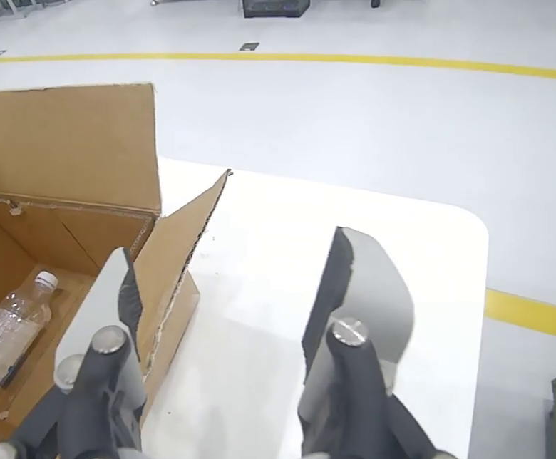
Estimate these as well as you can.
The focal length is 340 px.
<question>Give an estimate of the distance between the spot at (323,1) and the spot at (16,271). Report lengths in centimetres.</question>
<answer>301.0 centimetres.</answer>
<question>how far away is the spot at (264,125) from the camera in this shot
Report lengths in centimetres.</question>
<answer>176.9 centimetres.</answer>
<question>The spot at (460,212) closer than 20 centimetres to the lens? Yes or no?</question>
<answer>No.</answer>
